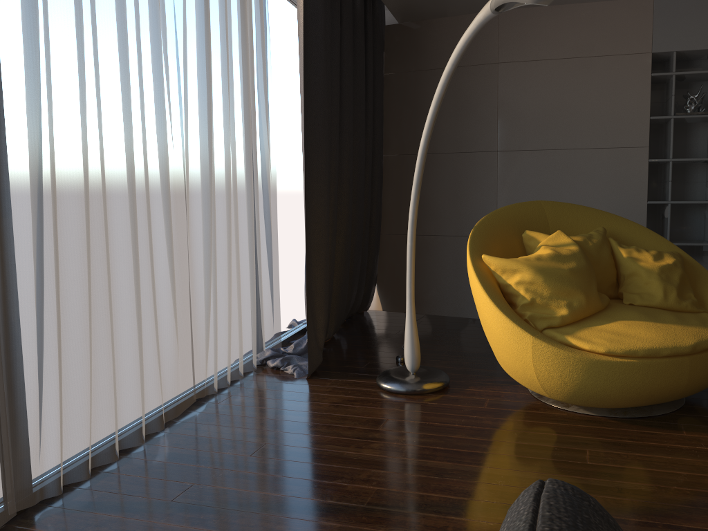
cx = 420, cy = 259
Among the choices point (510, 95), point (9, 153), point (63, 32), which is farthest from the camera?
point (510, 95)

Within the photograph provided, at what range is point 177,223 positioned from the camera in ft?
9.23

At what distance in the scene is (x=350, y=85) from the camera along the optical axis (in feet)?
13.7

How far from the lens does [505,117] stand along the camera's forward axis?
4.89 metres

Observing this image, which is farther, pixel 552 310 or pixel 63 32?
pixel 552 310

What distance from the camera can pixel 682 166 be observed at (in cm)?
493

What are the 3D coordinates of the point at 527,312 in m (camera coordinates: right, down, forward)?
(0.50, 0.25, 2.87)

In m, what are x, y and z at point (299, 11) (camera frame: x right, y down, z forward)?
(-0.66, -1.35, 3.32)

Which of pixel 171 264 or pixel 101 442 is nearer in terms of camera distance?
pixel 101 442

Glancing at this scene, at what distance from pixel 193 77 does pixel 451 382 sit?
2.07 metres

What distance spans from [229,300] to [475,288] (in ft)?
4.42

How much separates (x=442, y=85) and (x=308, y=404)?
1680mm

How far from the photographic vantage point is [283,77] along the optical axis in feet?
14.0

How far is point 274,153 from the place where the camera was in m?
3.91

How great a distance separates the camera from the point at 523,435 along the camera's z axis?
103 inches

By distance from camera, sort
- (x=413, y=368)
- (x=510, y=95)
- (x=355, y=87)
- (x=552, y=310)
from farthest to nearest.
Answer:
(x=510, y=95) > (x=355, y=87) > (x=413, y=368) > (x=552, y=310)

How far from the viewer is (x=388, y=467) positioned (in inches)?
91.6

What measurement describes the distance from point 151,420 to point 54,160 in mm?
1196

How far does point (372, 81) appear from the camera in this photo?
4.75 meters

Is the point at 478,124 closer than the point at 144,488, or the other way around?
the point at 144,488

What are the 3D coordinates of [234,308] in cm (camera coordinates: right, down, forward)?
(-104, 28, 340)

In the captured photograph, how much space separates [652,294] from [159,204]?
2440mm

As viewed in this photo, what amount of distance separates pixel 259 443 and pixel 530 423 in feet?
3.93
